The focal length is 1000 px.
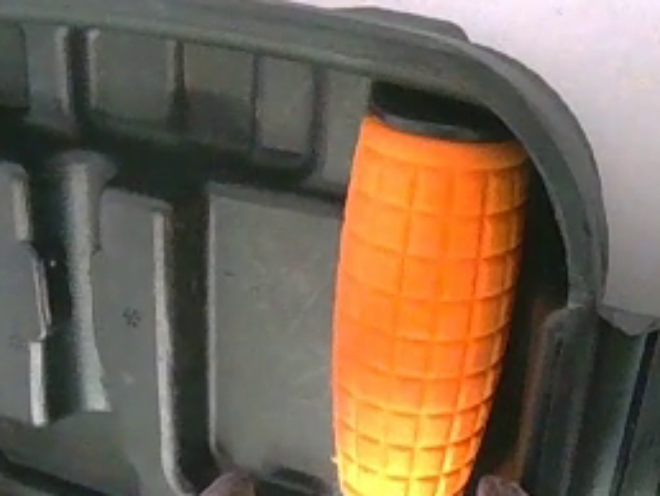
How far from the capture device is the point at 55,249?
0.581ft

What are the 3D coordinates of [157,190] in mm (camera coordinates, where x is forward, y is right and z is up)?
(164, -27, 10)

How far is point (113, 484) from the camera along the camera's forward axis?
0.690 feet

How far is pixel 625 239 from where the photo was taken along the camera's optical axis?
151 millimetres

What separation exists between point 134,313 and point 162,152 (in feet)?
0.093

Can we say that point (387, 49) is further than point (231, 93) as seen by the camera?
No

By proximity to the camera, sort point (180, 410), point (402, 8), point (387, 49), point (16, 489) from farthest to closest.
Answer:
1. point (16, 489)
2. point (180, 410)
3. point (402, 8)
4. point (387, 49)

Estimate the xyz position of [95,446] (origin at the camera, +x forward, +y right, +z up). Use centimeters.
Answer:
(20.8, -4.9, -4.2)

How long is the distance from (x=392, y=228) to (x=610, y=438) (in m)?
0.043

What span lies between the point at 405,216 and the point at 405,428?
0.034 meters

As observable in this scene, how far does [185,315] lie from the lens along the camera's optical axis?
6.74 inches

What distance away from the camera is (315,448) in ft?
0.582

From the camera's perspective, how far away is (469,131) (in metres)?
0.135

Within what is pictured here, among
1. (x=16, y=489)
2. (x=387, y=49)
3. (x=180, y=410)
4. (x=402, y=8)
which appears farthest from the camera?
(x=16, y=489)

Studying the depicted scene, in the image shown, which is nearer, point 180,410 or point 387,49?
point 387,49

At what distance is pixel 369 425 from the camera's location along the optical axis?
151 millimetres

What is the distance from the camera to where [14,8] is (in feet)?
0.498

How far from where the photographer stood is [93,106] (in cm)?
18.1

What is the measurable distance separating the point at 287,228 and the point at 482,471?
5.1cm

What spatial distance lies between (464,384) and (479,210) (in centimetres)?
2.7

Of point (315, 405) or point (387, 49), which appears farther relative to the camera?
point (315, 405)

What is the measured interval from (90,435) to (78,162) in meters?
0.065

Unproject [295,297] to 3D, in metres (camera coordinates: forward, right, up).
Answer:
(0.168, -0.005, -0.008)
